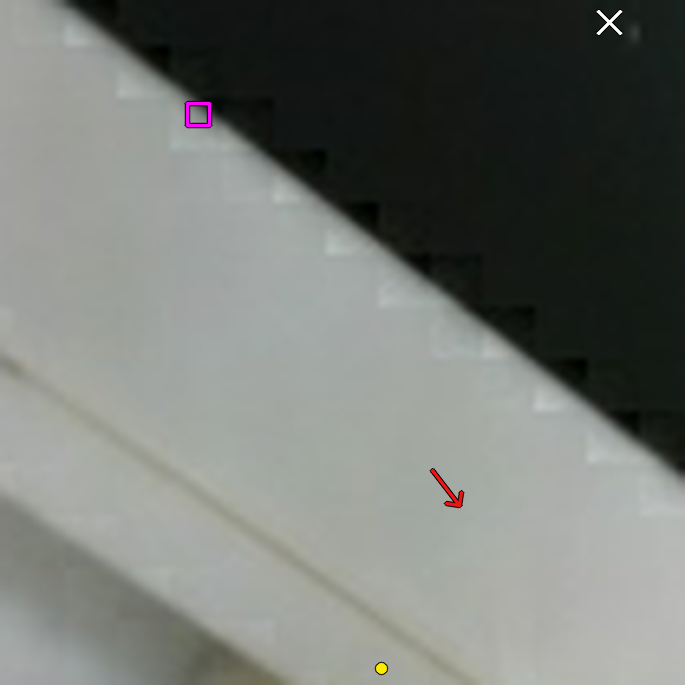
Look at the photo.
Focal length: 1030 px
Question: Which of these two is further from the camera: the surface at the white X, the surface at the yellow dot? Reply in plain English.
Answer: Of the pair the surface at the white X and the surface at the yellow dot, the one farther out is the surface at the white X.

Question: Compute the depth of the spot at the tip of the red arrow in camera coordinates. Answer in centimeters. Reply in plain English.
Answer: Relative to the camera, the spot at the tip of the red arrow sits at a depth of 11.0cm.

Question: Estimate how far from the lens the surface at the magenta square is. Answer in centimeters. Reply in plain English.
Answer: The estimated depth of the surface at the magenta square from the camera is 10.1cm.

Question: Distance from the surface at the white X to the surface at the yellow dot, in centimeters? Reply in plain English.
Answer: The real-world distance between the surface at the yellow dot and the surface at the white X is approximately 6.1cm.

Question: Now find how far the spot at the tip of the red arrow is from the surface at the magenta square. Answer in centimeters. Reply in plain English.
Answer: The distance from the surface at the magenta square to the spot at the tip of the red arrow is 3.6cm.

